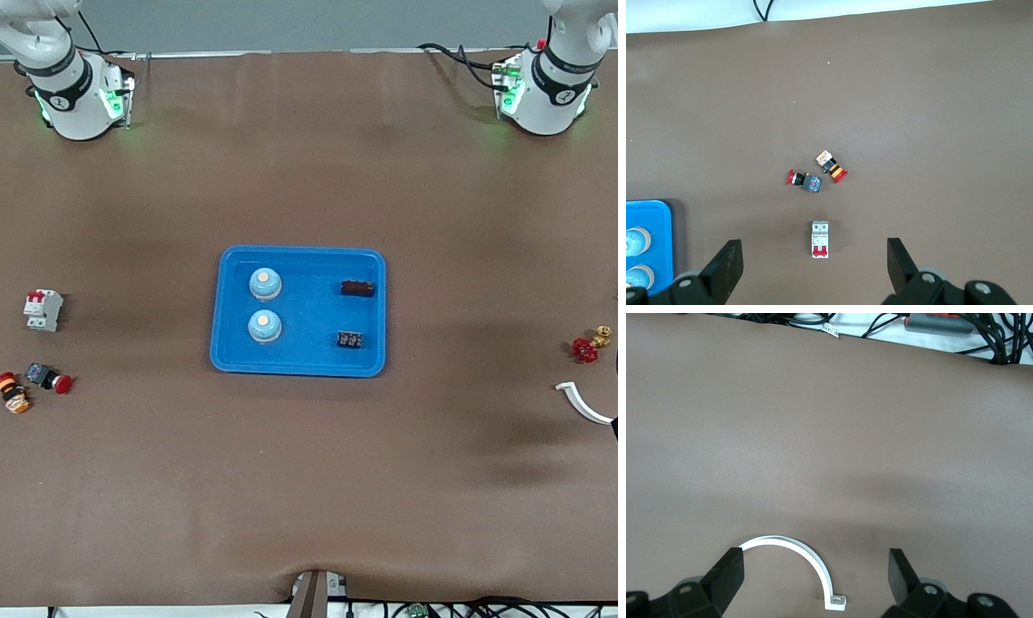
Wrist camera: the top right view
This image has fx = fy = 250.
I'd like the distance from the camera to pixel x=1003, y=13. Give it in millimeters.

Maybe 604 millimeters.

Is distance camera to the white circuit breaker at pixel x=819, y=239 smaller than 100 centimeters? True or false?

True

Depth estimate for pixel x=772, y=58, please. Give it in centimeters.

Close to 59.9 centimeters.

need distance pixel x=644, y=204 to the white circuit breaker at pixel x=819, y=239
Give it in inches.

Best guess: 16.1 inches.

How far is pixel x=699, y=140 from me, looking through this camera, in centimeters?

Looks like 59.3 centimeters.

